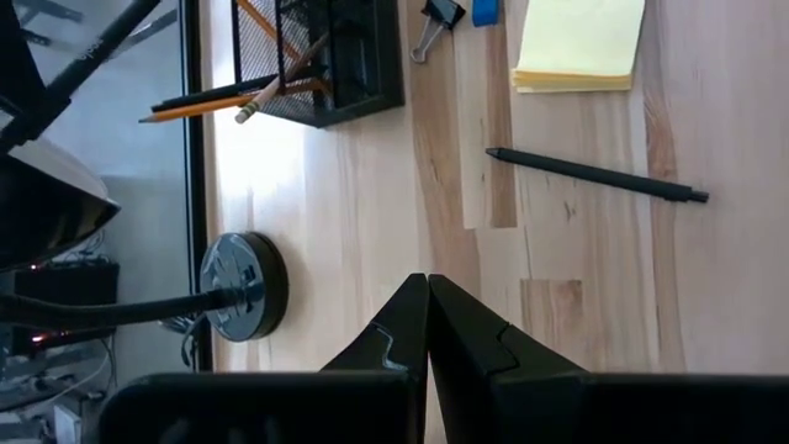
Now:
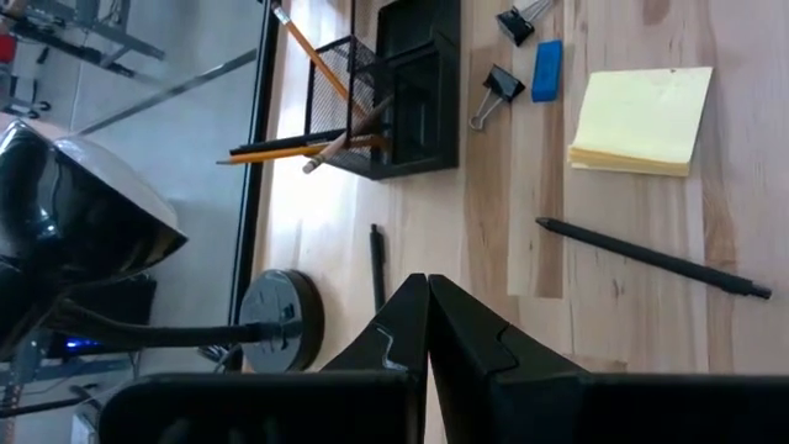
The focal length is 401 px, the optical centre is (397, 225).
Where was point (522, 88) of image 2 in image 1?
[462, 12]
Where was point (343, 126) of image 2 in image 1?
[276, 70]
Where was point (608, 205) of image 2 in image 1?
[555, 127]
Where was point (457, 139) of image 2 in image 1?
[401, 75]
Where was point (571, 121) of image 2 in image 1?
[514, 43]
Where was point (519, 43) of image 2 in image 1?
out of view
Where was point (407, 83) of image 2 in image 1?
[342, 18]
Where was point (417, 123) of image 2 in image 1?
[358, 62]
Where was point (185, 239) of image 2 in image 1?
[117, 208]
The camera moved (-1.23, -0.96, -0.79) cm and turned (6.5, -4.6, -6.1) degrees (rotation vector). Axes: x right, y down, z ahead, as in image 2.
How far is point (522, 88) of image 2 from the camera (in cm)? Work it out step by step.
Same point in image 1: (462, 12)
Lens distortion: small
With the camera's turn undone = (462, 12) rotated by (-6.5, 4.6, 6.1) degrees = (511, 73)
Parallax in y = 73 - 88 = -15 px
Pixels from centre = 73 - 225 = -152 px
Depth = (focal length * move down - pixels from centre * move ahead) / parallax = (401 * (-0.96) - (-152) * (-0.79)) / (-15) = (-384.96 - 120.08) / (-15) = -505.04 / (-15) = 33.7 cm
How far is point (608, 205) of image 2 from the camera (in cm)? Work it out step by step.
Same point in image 1: (555, 127)
Lens distortion: small
With the camera's turn undone = (555, 127) rotated by (-6.5, 4.6, 6.1) degrees = (597, 191)
Parallax in y = 191 - 205 = -14 px
Pixels from centre = 191 - 225 = -34 px
Depth = (focal length * move down - pixels from centre * move ahead) / parallax = (401 * (-0.96) - (-34) * (-0.79)) / (-14) = (-384.96 - 26.86) / (-14) = -411.82 / (-14) = 29.4 cm
